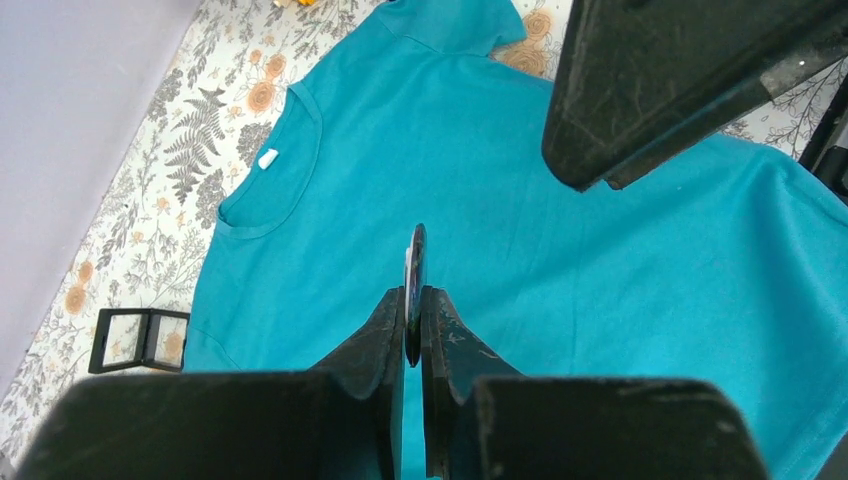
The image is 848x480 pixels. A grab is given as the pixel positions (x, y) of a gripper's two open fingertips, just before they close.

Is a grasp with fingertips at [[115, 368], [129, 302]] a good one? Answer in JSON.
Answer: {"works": true}

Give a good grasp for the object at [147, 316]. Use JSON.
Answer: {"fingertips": [[113, 369], [132, 301]]}

